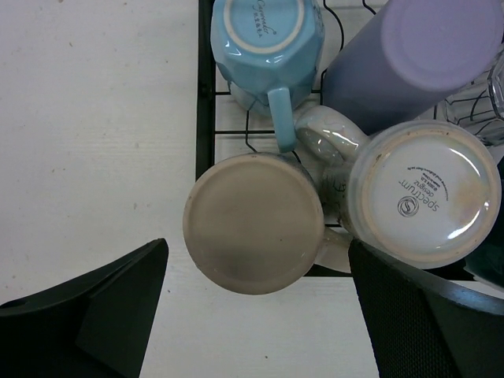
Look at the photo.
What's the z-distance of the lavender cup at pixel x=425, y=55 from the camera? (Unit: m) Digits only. 0.156
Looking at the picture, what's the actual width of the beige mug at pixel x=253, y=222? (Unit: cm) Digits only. 7.3
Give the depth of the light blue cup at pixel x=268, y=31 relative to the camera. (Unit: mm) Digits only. 179
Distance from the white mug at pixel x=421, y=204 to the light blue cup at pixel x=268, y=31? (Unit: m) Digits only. 0.133
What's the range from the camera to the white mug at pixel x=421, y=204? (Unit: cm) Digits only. 17.6
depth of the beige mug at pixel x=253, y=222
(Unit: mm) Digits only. 160
